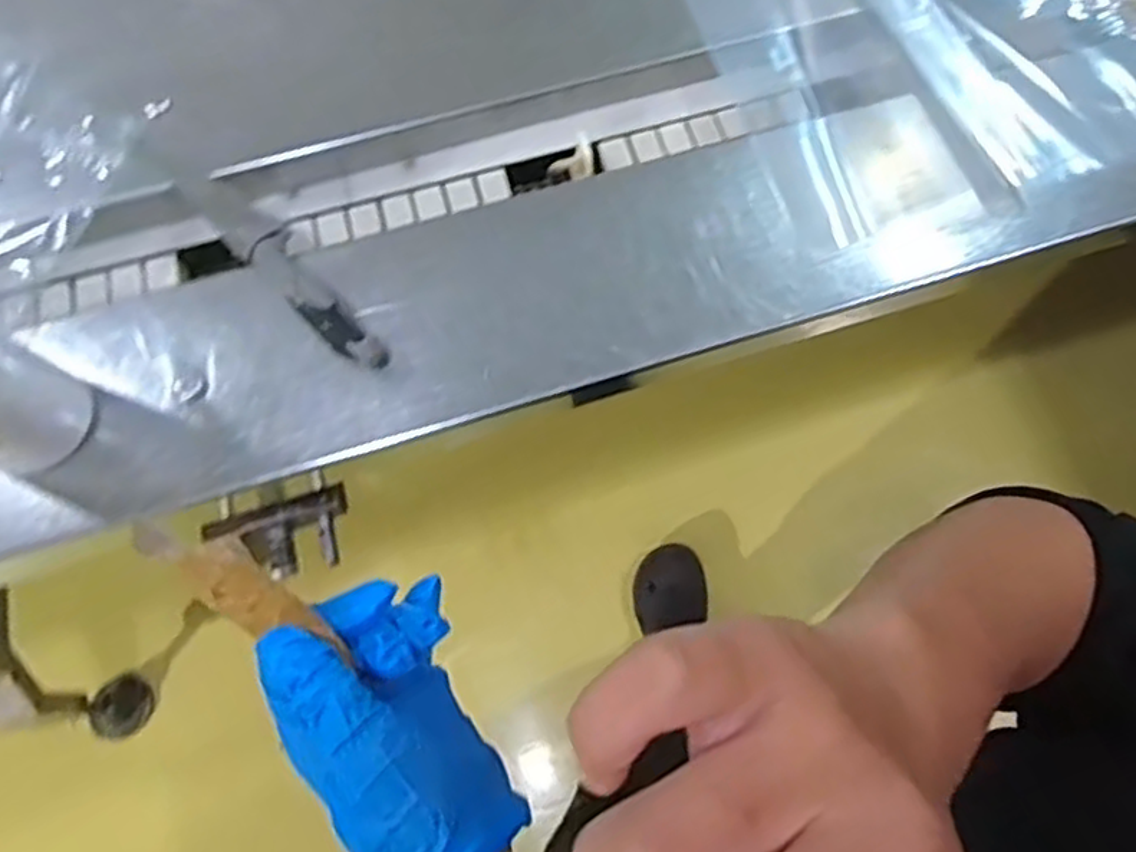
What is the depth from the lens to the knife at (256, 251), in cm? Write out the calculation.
Edge pixels: (142, 133), (384, 366)
True size across the view ≈ 23.8 cm
Apparent size = √((384 − 142)² + (366 − 133)²) = 336 px
Focal length ≈ 860 px
Distance from the camera = focal length × true size ÷ apparent size = 860 × 23.8 ÷ 336 = 60.9 cm
